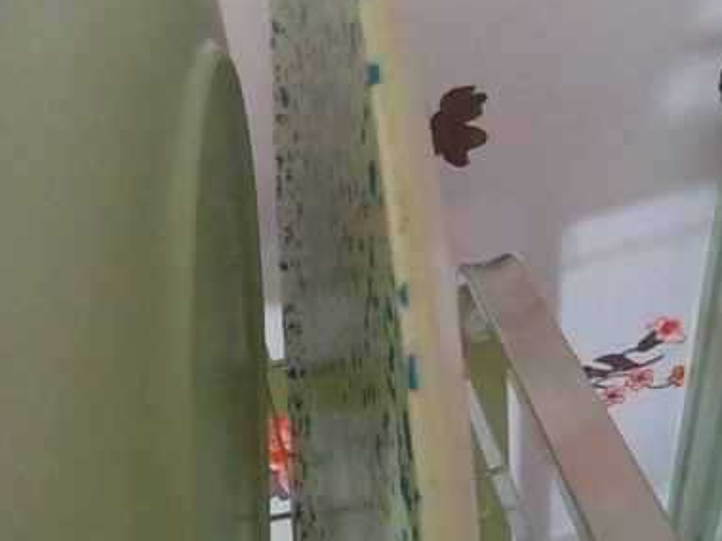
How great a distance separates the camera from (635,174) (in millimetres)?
409

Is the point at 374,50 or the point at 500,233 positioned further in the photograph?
the point at 500,233

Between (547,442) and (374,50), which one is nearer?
(374,50)

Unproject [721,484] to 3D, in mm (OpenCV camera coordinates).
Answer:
(265, 157, 511)

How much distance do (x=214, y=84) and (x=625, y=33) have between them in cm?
29.4

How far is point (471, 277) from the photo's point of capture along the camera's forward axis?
0.873 ft

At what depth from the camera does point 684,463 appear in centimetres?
51.6

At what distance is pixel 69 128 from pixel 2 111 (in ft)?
0.036

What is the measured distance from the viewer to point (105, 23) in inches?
3.68

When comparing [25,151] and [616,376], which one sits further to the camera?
[616,376]

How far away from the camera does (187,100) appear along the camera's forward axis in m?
0.118

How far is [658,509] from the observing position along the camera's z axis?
166 millimetres

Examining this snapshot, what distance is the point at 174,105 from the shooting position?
112 millimetres

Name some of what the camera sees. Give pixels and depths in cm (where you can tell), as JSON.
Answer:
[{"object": "gridded plate", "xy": [60, 366], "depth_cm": 7.3}, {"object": "blue-speckled plate", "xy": [374, 252]}]

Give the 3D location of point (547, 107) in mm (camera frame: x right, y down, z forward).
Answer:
(97, -84, 384)

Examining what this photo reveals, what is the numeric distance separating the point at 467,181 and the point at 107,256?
329 millimetres

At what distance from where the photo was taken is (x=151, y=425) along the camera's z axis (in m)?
0.090

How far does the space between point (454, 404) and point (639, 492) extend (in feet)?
0.437
